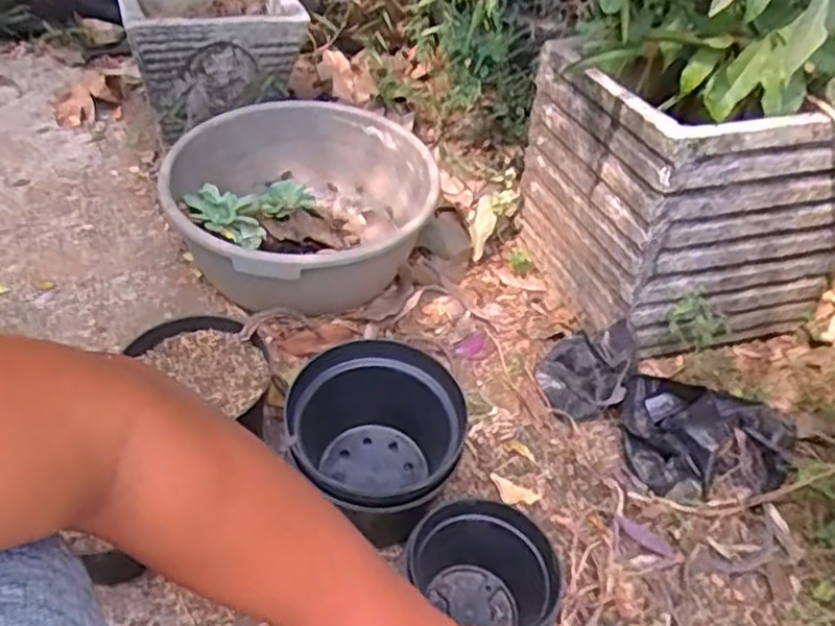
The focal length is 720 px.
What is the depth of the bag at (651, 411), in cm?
83.9
